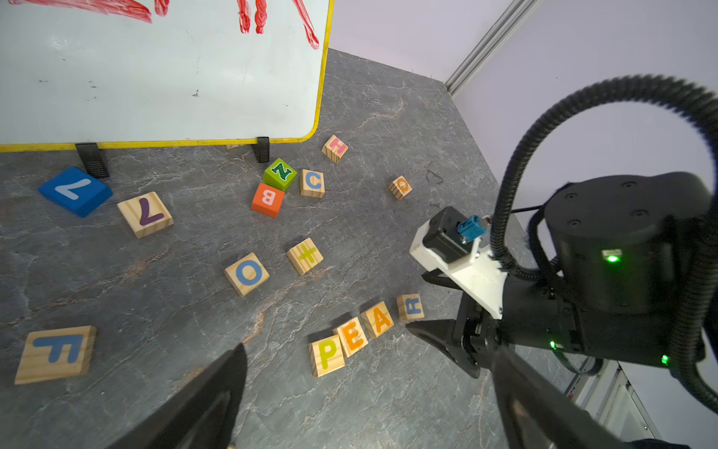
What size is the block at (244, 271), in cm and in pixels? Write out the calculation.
True size ≈ 3.1 cm
Opposite edges: (237, 261), (256, 287)
Size in pixels = √((256 - 237)² + (287 - 261)²) = 32 px
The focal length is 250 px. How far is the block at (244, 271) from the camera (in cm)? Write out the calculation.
Distance = focal length · true size / size in pixels = 250 · 3.1 / 32 = 24.2 cm
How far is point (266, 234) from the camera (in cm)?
29.5
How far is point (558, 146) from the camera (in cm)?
59.8
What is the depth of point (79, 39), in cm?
19.1
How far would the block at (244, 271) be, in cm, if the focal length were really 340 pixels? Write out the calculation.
Distance = focal length · true size / size in pixels = 340 · 3.1 / 32 = 32.9 cm
